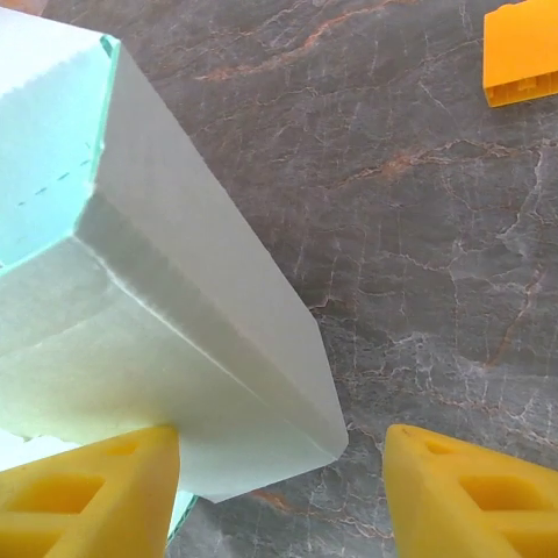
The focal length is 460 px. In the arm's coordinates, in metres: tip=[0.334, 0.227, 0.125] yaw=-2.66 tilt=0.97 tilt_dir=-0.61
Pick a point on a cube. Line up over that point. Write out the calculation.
Cube: at (529, 52)
Going straight down, the gripper lands at: (434, 447)
Offset right in the picture ≈ 0.063 m
Offset up in the picture ≈ 0.148 m
Picture right, in the arm's axes = (cos(yaw), sin(yaw)) = (cos(-2.66), sin(-2.66)) = (-0.886, -0.463)
Picture up, in the arm's axes = (-sin(yaw), cos(yaw)) = (0.463, -0.886)
Move = offset right × picture right + offset up × picture up = 0.063 × (-0.886, -0.463) + 0.148 × (0.463, -0.886) = (0.013, -0.160) m
Goal = tip + move = (0.334, 0.227) + (0.013, -0.160) = (0.347, 0.067) m
Length of the move = √(0.013² + (-0.160)²) = 0.161 m
Already lined up (within 0.02 m)? 0.161 ≥ 0.02, so no
